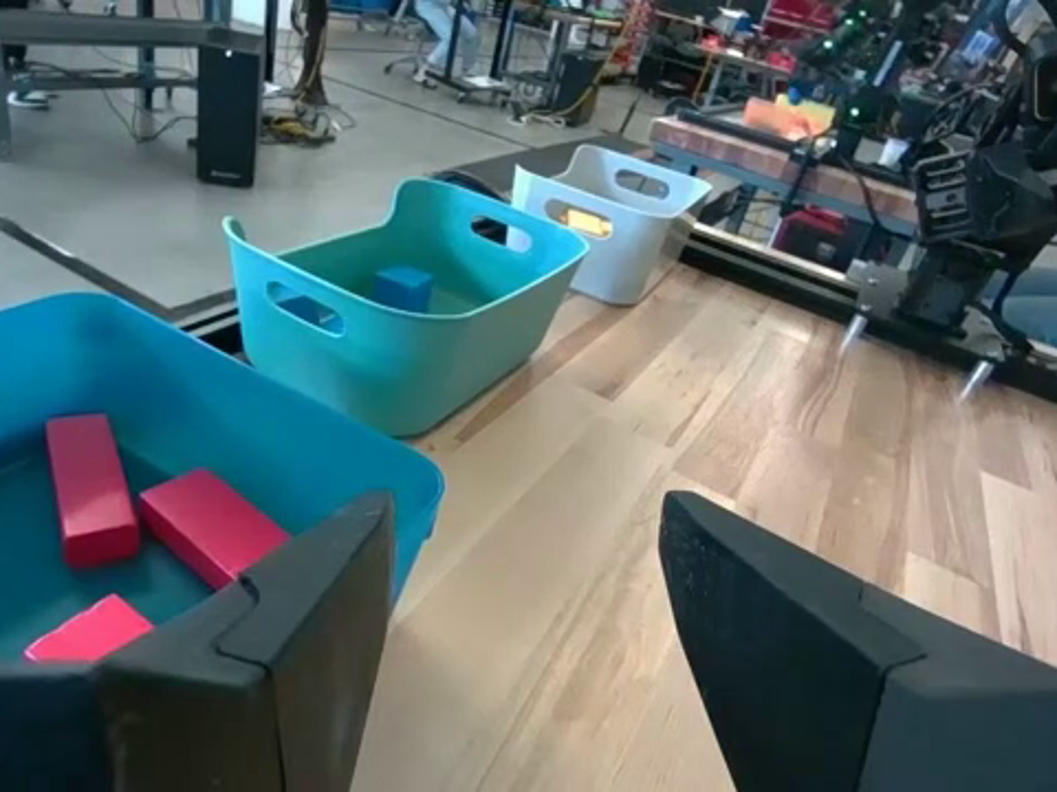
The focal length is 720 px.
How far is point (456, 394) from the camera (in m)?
0.368
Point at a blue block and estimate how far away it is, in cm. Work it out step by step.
Position in the image: (399, 282)
Edges: (376, 284), (430, 292)
Size in pixels = sqrt((430 - 376)**2 + (292 - 284)**2) = 55 px
Actual size ~ 3.5 cm
Depth = focal length * actual size / size in pixels = 720 * 3.5 / 55 = 45.8 cm
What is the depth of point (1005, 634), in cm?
33.3
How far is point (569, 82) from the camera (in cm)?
506.7
